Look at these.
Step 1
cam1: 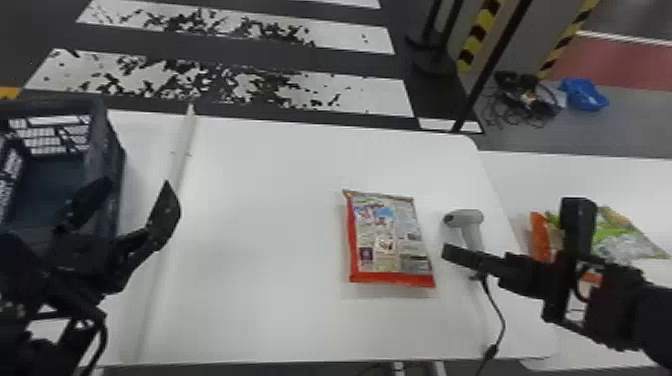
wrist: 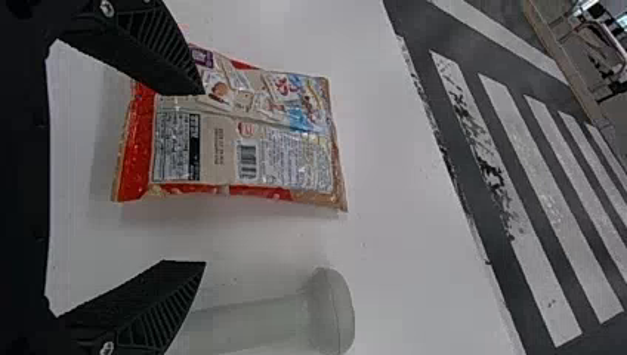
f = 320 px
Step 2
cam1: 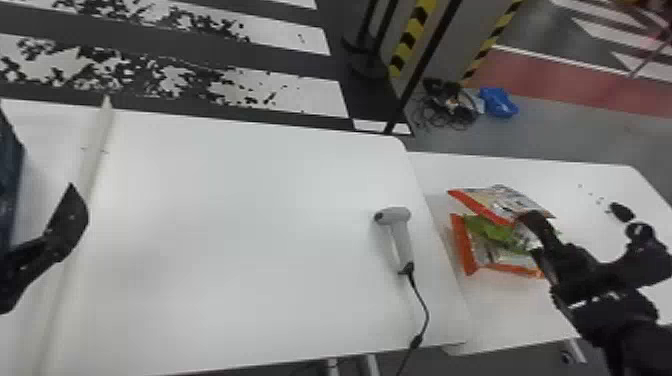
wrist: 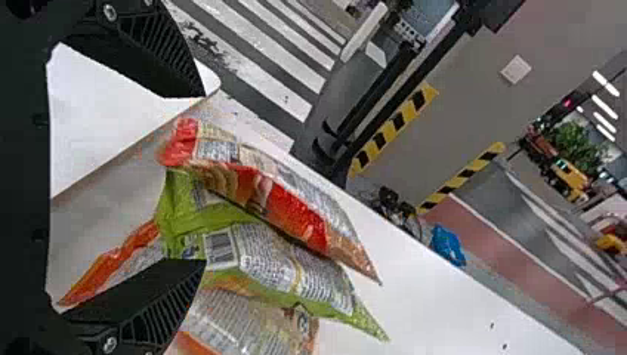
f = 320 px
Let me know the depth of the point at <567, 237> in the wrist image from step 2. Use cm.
571.1cm
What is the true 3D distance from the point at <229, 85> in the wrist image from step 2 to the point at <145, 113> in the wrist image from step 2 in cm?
189.1cm
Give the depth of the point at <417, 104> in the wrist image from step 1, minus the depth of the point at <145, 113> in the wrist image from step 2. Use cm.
17.7cm
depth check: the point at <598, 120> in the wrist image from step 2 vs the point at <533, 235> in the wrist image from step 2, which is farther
the point at <598, 120> in the wrist image from step 2
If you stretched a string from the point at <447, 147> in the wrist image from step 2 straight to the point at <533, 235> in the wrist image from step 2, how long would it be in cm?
316.0cm
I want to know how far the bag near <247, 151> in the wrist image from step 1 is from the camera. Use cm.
28.7cm
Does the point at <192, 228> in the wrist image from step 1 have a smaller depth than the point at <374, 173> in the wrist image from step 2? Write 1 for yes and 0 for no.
1
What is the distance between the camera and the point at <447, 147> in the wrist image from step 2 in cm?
219.4cm
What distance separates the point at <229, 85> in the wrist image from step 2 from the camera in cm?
218.6cm
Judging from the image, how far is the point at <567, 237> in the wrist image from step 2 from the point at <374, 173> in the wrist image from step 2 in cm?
536.5cm
